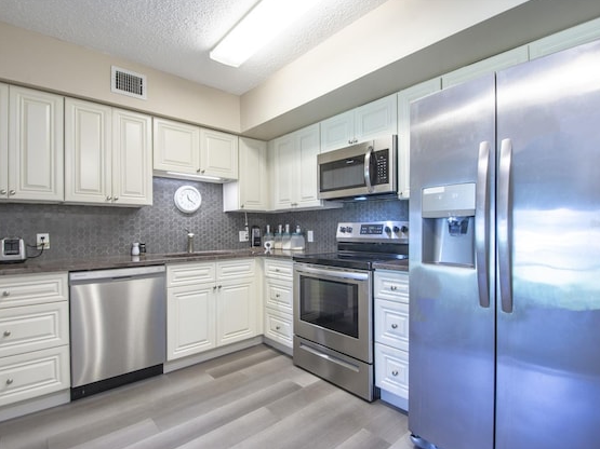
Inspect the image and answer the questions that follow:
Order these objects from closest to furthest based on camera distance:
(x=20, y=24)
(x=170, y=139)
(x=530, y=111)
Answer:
1. (x=530, y=111)
2. (x=20, y=24)
3. (x=170, y=139)

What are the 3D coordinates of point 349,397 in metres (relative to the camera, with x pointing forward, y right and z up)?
(2.17, 0.34, -1.21)

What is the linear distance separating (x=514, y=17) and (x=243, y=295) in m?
2.71

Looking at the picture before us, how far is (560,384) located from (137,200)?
289 cm

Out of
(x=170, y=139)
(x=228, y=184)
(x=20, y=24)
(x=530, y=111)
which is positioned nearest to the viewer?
(x=530, y=111)

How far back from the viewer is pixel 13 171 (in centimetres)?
205

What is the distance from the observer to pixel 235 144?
3.29m

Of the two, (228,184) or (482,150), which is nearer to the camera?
(482,150)

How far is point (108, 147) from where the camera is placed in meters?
2.46

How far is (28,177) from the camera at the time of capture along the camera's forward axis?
2105 millimetres

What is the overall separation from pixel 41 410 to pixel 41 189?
1506mm

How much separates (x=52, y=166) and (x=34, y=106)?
44 cm

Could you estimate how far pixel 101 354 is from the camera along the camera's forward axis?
83.0 inches

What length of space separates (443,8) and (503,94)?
712mm

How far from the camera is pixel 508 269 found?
1.31m

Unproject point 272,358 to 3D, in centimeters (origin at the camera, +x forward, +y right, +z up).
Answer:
(279, -25, -122)

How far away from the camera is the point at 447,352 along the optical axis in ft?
5.05

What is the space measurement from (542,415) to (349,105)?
2268mm

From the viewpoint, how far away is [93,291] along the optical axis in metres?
2.08

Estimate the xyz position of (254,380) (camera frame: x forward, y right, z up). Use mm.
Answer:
(2370, -358, -1210)

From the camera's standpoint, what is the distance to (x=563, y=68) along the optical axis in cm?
122

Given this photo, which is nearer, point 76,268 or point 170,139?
point 76,268

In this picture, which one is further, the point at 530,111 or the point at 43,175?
the point at 43,175
